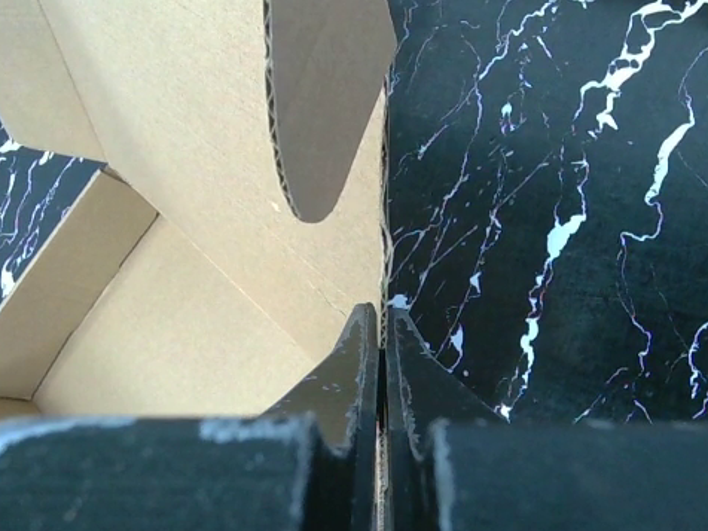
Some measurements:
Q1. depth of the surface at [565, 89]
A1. roughly 0.326 meters

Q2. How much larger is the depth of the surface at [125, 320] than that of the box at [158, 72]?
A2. roughly 0.189 meters

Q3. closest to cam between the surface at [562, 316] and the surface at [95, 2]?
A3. the surface at [95, 2]

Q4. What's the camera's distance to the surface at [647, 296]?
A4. roughly 0.285 meters

